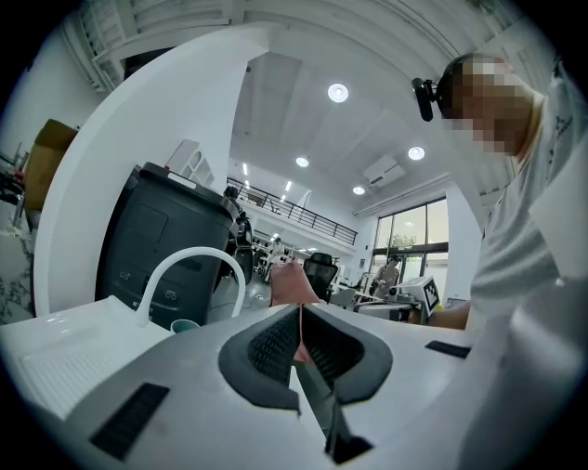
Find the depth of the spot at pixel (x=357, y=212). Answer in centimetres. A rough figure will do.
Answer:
The spot at pixel (x=357, y=212) sits about 658 cm away.
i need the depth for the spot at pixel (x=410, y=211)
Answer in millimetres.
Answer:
Depth: 4546 mm.
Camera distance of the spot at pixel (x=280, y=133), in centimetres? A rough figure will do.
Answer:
464 cm or so.
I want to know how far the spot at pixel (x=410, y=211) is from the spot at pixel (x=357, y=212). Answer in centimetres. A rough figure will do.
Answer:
My estimate is 249 cm.
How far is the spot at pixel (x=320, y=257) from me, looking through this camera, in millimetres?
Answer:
Depth: 2032 mm.
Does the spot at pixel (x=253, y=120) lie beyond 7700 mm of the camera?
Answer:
no
